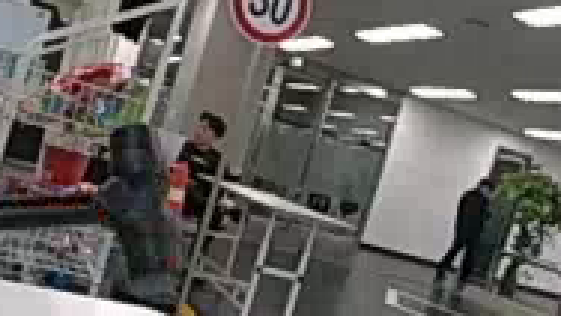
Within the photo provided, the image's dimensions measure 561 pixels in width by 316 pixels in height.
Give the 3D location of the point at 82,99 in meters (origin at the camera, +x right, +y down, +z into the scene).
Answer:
(-0.389, -0.115, 1.228)

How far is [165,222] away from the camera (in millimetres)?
248

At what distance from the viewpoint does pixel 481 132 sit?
6.80 meters

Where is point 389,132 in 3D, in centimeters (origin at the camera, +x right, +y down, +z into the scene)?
(101.3, -23.9, 656.8)

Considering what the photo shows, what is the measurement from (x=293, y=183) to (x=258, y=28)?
3226 millimetres

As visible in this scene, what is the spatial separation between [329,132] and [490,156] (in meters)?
1.61

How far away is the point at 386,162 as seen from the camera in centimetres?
655.8

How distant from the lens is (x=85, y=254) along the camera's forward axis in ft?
4.42

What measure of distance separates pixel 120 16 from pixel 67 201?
1027 mm

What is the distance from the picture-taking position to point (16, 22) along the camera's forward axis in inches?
218.63

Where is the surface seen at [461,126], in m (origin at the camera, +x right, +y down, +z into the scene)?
(1.716, -0.299, 6.749)

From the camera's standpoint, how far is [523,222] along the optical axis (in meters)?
6.69

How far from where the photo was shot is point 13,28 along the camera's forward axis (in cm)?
553.9

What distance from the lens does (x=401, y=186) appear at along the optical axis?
6.58 meters

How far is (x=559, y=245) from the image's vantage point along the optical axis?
7.37 meters
